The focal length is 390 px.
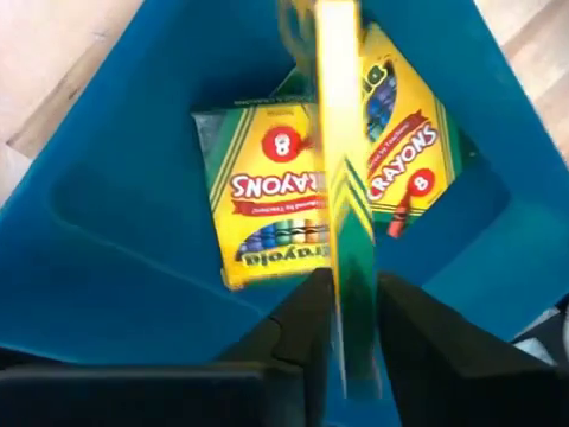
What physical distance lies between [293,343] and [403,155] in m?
0.157

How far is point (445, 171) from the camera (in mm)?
212

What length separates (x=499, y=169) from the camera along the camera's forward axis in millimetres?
230

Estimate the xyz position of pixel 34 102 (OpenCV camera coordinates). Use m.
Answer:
(-0.100, -0.045, 0.163)

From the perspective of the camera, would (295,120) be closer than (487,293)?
Yes

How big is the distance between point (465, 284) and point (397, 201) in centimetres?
9.2

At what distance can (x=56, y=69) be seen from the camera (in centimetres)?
15.8

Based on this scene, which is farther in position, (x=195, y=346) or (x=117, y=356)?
(x=195, y=346)

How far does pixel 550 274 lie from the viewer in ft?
0.706

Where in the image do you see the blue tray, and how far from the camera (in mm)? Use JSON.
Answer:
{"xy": [91, 237], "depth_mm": 197}

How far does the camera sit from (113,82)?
0.165 m

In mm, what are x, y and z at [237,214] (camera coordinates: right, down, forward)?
(-22, 0, 188)

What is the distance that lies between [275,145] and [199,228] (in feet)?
0.221

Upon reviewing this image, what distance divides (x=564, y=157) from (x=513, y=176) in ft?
0.202

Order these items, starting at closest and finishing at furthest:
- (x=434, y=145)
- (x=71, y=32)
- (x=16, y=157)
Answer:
(x=71, y=32), (x=16, y=157), (x=434, y=145)

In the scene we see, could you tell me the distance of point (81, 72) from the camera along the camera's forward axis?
0.526 feet

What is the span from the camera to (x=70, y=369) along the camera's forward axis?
0.124 feet

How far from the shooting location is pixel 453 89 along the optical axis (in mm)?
176
